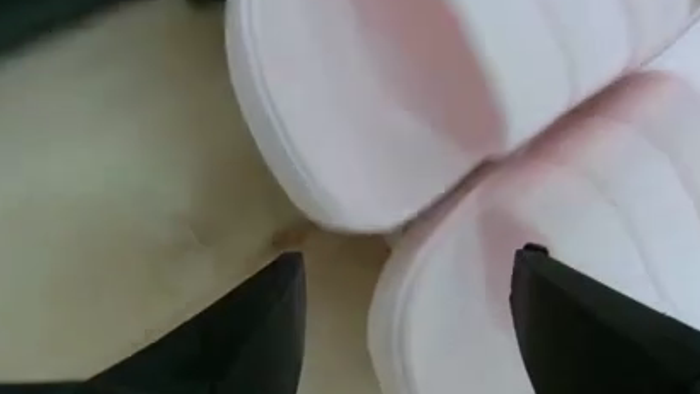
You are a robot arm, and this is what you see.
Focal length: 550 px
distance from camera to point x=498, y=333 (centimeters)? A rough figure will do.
Approximately 16 centimeters.

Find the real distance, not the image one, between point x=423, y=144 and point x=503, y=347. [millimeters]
Approximately 65 millimeters.

